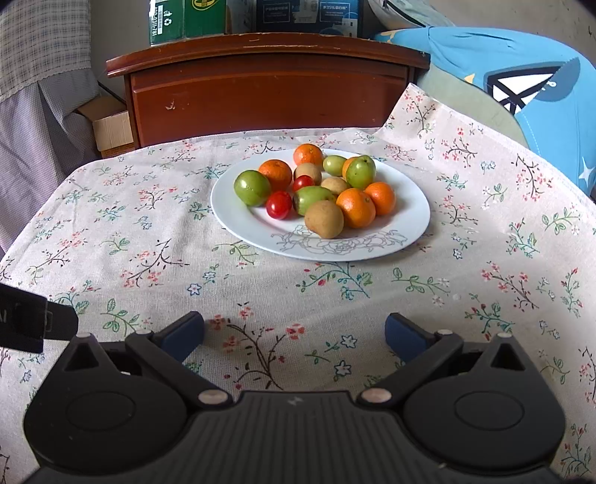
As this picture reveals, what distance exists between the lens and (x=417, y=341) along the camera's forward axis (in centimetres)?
9.7

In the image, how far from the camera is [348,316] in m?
0.159

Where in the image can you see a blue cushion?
(522, 82)

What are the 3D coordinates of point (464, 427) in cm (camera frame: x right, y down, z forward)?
(3.5, 3.7, 4.1)

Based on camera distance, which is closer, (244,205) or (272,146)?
(244,205)

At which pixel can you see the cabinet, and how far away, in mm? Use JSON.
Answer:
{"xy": [268, 89], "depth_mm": 349}

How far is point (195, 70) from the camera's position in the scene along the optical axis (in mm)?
310

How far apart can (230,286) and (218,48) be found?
0.314m

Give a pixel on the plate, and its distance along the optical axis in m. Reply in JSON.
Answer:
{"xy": [409, 201], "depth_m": 0.246}

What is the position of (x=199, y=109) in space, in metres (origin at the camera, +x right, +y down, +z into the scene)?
(-0.138, -0.206, 0.351)

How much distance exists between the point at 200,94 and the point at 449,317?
39.9 cm

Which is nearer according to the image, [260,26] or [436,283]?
[436,283]

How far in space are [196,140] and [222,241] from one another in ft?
0.805

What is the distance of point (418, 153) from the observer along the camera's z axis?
36.5 cm

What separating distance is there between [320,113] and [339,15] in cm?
28.8

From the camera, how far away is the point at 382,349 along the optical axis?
14.0cm

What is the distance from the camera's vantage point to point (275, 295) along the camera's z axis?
0.566 ft

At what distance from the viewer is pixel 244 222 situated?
21.3 centimetres

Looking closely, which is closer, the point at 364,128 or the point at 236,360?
the point at 236,360

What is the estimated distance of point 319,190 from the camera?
0.219 m
